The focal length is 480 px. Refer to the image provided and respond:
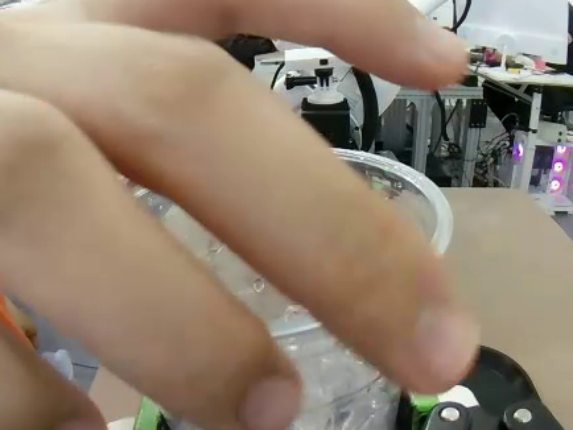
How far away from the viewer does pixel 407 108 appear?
2.566 metres

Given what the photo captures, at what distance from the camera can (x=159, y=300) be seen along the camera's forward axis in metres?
0.065

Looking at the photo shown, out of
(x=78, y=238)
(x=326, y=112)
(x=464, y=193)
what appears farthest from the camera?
(x=464, y=193)

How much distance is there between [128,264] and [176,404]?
22 millimetres

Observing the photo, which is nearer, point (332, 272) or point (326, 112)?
point (332, 272)

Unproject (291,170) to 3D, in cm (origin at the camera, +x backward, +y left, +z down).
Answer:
(-6.8, -0.1, -0.6)

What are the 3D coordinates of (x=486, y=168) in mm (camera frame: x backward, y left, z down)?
(-2651, -1187, -287)

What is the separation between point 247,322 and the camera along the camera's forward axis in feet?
0.231

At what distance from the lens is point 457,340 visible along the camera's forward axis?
2.71 inches

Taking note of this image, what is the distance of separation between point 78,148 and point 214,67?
24mm

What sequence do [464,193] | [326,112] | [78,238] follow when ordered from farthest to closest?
[464,193] → [326,112] → [78,238]

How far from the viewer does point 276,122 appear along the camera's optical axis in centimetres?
7.0

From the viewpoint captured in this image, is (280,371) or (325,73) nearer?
(280,371)

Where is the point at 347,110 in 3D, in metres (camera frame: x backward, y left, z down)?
(-0.490, -0.065, -0.111)

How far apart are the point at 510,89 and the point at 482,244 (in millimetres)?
2287

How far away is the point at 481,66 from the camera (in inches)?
92.08

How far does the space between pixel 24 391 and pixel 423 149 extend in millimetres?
2401

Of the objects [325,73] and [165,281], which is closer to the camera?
[165,281]

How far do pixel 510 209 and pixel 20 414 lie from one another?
2.467ft

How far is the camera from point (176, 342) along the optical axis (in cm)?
6.5

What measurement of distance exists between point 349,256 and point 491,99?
3025 millimetres

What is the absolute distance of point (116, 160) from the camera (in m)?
0.070

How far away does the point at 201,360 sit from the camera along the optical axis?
0.065 meters
